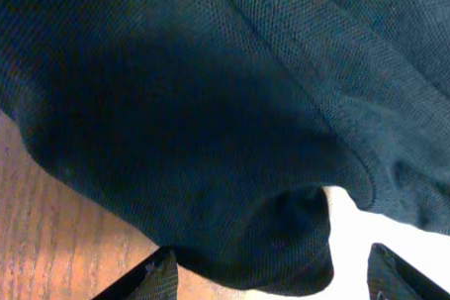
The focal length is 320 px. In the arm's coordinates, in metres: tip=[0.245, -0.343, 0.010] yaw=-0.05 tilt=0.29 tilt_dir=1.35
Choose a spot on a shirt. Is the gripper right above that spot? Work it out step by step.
Shirt: at (254, 95)
Going straight down, the gripper lands at: (268, 257)
Error right in the image ≈ -0.005 m
Error up in the image ≈ 0.052 m
Image right, in the arm's axes = (cos(yaw), sin(yaw)) = (cos(-0.05), sin(-0.05)) = (0.999, -0.050)
Image up, in the arm's axes = (-sin(yaw), cos(yaw)) = (0.050, 0.999)
Move = error right × image right + error up × image up = -0.005 × (0.999, -0.050) + 0.052 × (0.050, 0.999) = (-0.002, 0.052) m
New position = tip + move = (0.245, -0.343) + (-0.002, 0.052) = (0.243, -0.291) m
Length of the move = √((-0.002)² + 0.052²) = 0.052 m
Lined up (within 0.02 m)? 0.052 ≥ 0.02, so no
